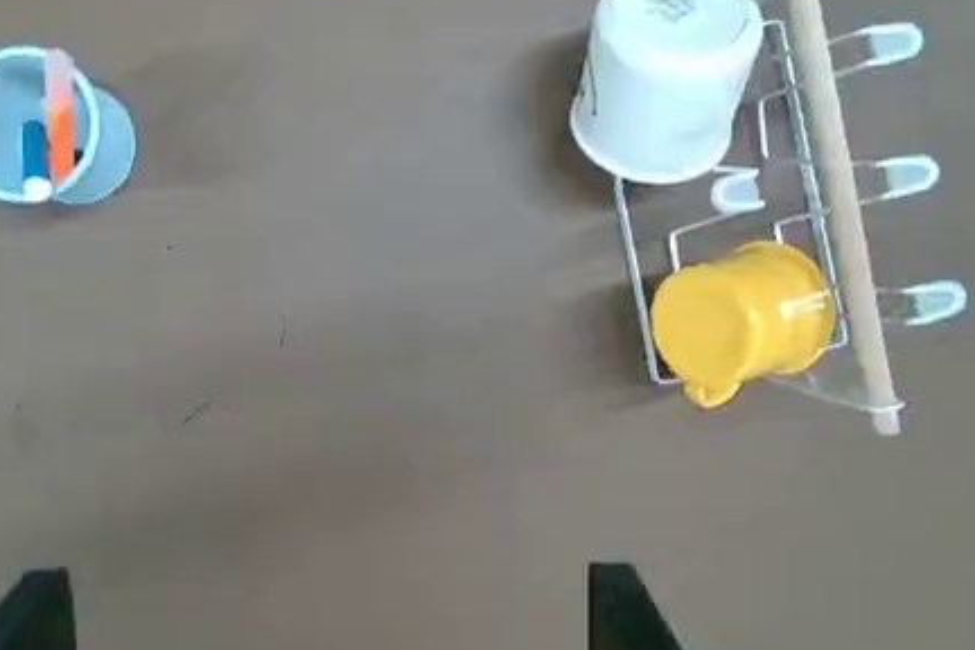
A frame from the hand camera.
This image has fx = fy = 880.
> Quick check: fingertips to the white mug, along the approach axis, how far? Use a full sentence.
For the fingertips to be even with the white mug, the arm must advance 30.6 centimetres.
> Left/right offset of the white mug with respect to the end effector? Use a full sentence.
In the left-right direction, the white mug is displaced from the claw by 15.6 centimetres to the right.
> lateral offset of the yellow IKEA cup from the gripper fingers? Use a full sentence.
The side-to-side move that centers the gripper on the yellow IKEA cup is 18.8 centimetres to the right.
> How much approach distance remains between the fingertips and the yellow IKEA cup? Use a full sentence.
The yellow IKEA cup lies ahead of the gripper tips, along the gripper axis, by 29.0 centimetres.
